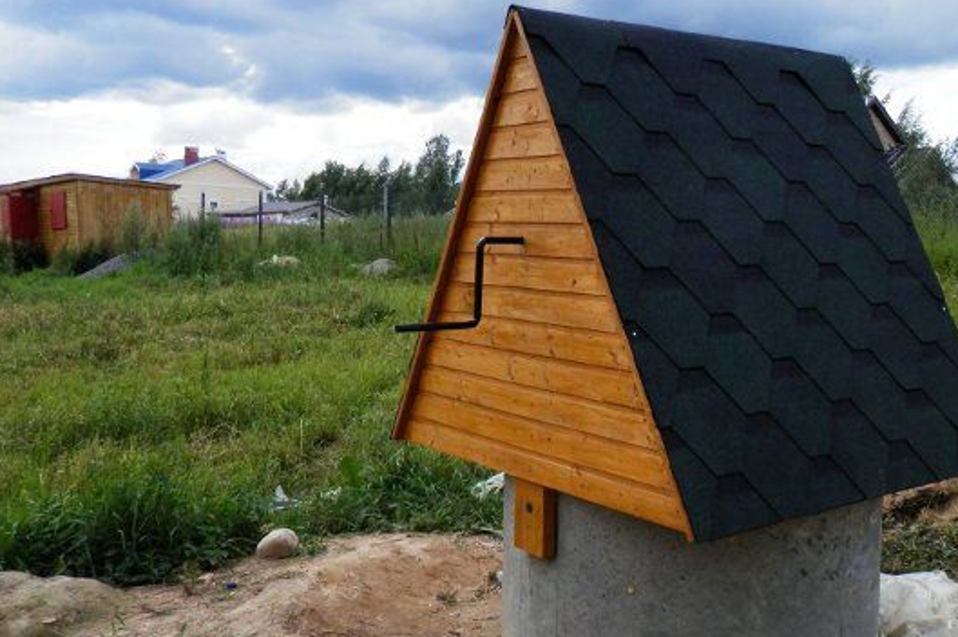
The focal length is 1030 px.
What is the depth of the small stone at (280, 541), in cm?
526.2
